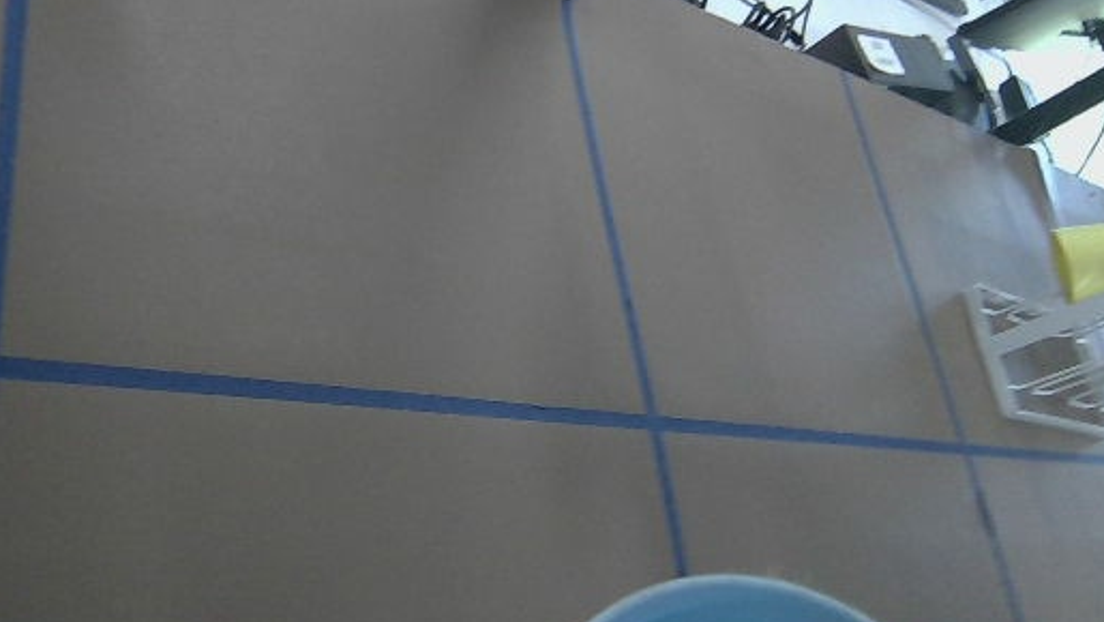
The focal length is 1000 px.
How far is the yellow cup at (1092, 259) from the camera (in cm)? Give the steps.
Real size ≈ 6.2 cm
Edge pixels: (1088, 227), (1097, 293)
Apparent size = √((1097 - 1088)² + (293 - 227)²) = 67 px
Distance = focal length · real size / apparent size = 1000 · 6.2 / 67 = 92.5 cm
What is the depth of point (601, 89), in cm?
75.8
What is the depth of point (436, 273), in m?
0.581
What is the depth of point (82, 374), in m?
0.434
